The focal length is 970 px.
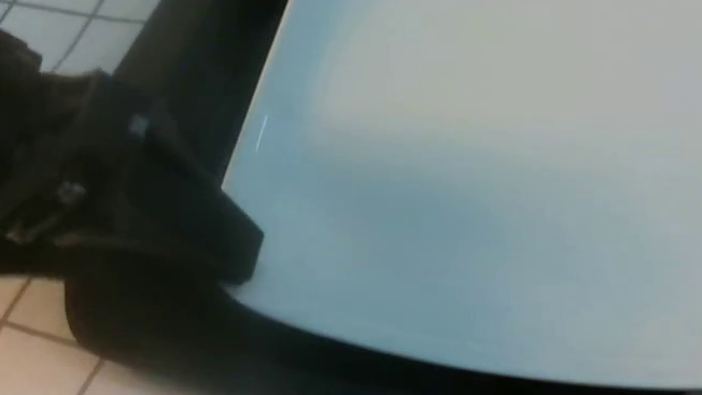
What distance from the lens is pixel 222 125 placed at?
0.447 metres

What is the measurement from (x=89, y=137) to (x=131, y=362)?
11.7cm

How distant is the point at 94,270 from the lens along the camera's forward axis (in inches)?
16.15

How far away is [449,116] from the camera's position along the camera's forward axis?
0.421 m

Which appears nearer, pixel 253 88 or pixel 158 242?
pixel 158 242

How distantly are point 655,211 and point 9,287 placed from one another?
271 millimetres

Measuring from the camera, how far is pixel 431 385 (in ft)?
1.181

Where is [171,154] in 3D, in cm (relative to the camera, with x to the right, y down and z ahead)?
(-6.0, -1.5, 33.9)

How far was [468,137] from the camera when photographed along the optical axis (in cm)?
41.3

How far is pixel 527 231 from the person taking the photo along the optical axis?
38.5cm

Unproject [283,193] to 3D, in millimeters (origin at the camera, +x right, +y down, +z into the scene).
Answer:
(-28, -2, 417)

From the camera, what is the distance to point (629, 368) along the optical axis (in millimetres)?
336

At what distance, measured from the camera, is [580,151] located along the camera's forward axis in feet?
1.302

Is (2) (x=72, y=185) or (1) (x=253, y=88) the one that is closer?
(2) (x=72, y=185)

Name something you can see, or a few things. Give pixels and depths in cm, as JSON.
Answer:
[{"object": "black tray", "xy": [207, 17], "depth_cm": 44.7}, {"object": "large white plate", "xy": [549, 127], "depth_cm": 40.6}]

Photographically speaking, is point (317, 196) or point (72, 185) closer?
point (72, 185)

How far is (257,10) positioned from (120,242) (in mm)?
171

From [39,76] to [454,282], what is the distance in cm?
16.6
